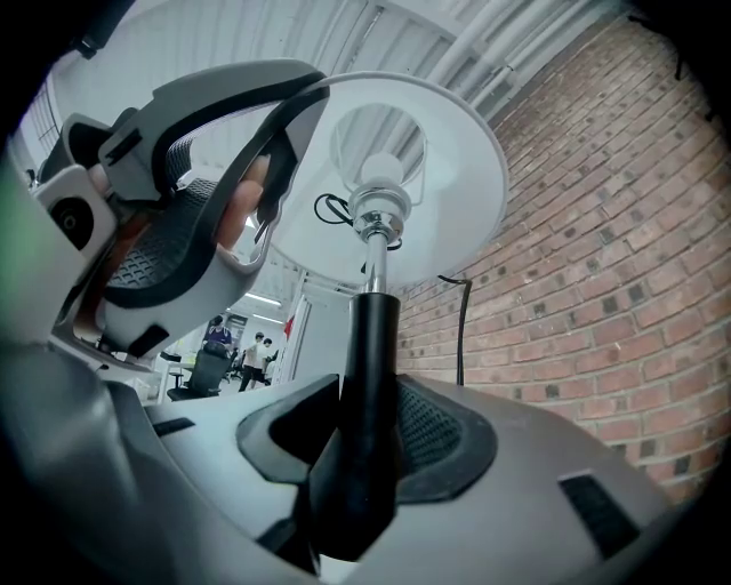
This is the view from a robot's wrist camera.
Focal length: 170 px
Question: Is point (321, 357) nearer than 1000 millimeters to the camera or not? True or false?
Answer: true

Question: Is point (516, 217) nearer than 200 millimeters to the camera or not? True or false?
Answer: false

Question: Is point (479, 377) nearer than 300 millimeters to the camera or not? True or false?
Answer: false

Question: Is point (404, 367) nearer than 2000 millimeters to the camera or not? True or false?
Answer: true

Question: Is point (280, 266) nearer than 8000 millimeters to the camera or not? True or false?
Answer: true

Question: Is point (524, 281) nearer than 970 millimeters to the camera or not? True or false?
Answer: true

